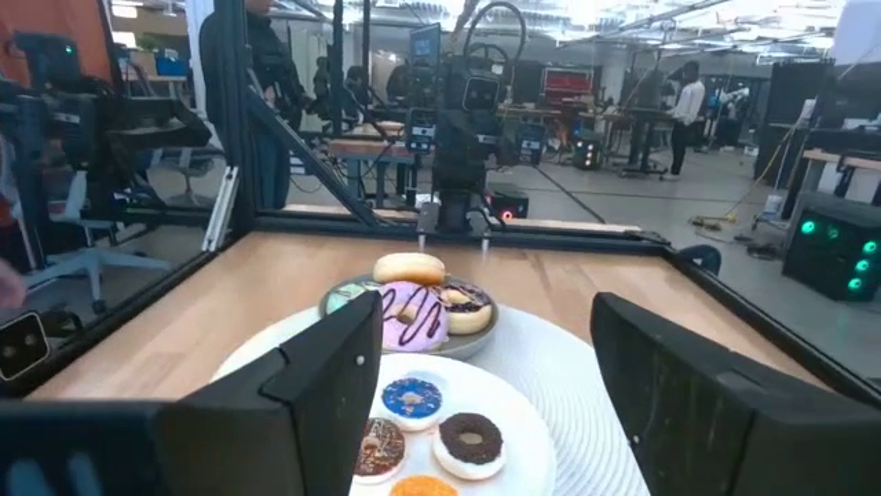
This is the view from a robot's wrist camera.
The chocolate sprinkled donut at 465,425 measures 43 mm across.
The range from the camera to the white plate at 475,391 is 371 mm.
In camera coordinates, the cream donut at 415,267 has a depth of 498 mm.
The distance from the white plate at 475,391 to the cream donut at 415,267 is 170 mm.
